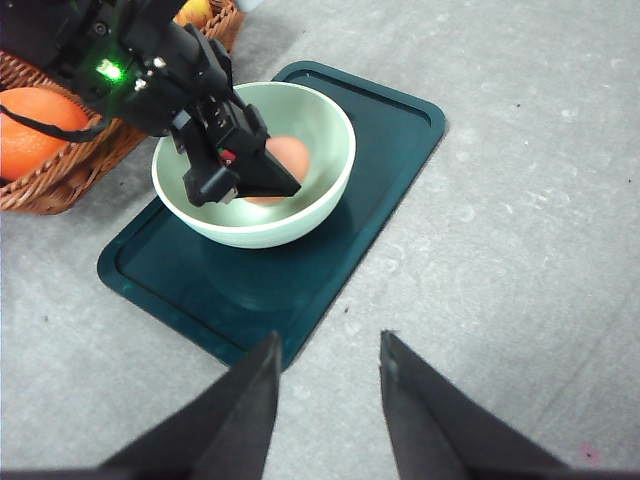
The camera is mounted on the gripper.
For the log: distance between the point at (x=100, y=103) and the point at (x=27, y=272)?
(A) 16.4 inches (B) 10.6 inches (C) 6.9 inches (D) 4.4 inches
(C) 6.9 inches
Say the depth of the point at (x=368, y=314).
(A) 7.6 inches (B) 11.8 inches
(B) 11.8 inches
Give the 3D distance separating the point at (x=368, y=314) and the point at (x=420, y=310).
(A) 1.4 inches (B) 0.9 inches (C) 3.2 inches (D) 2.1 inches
(A) 1.4 inches
